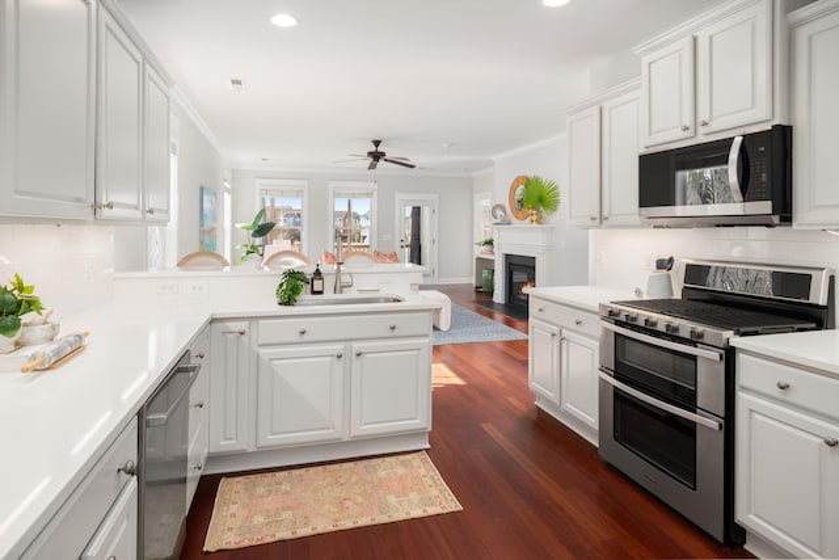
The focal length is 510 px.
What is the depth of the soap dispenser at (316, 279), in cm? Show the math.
Edges: (317, 264), (317, 294)
Real span ≈ 18.9 cm
Span in the image = 294 - 264 = 30 px
Depth = focal length · real span / span in the image = 510 · 18.9 / 30 = 321.3 cm
